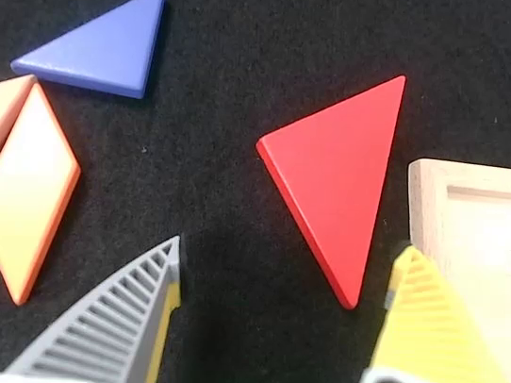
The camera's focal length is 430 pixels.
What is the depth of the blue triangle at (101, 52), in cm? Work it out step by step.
True size: about 3.3 cm
Edge pixels: (86, 22), (123, 95)
Size in the image = sqrt((123 - 86)^2 + (95 - 22)^2) = 82 px
Depth = focal length * true size / size in the image = 430 * 3.3 / 82 = 17.3 cm
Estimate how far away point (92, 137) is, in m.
0.160
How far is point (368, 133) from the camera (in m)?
0.160
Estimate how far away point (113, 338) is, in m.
0.093
